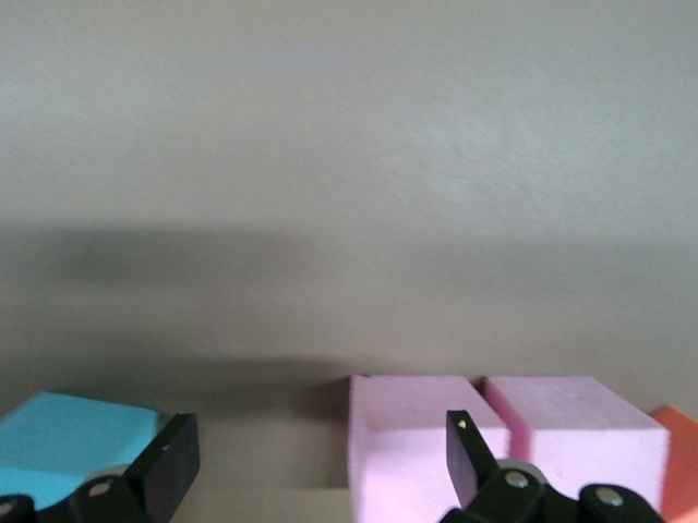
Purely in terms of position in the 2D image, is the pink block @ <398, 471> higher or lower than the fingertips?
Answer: Lower.
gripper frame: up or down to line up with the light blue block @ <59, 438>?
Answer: Down.
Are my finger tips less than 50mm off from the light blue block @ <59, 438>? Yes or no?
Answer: No.
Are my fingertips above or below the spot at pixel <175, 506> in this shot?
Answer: Above.
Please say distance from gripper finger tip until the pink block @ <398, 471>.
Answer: Approx. 49mm.
